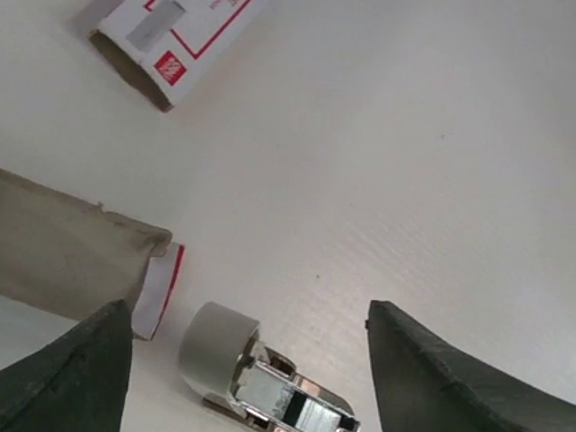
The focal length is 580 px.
Question: Tell me if the white red-printed box @ x=175, y=23 is further right than the fingers. Yes or no?
Answer: no

Question: What distance along the pointing axis separates the jaws from the white red-printed box @ x=175, y=23? (Unit: mm)
Answer: 116 mm

